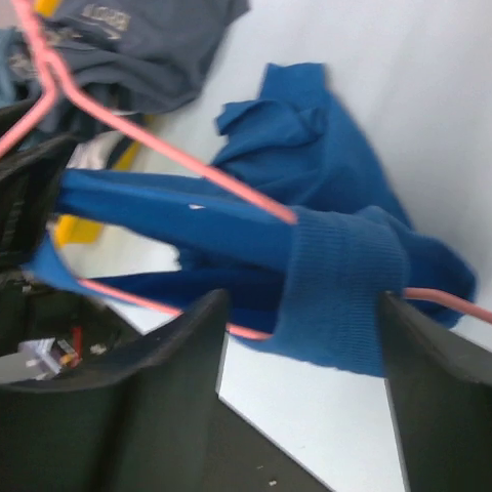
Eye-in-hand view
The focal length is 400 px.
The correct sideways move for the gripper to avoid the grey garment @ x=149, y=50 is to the right.
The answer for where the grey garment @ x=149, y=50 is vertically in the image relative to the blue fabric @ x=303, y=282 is up.
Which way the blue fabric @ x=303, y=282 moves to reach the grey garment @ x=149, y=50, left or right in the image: left.
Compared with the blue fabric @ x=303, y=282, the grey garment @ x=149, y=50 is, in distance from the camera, farther.
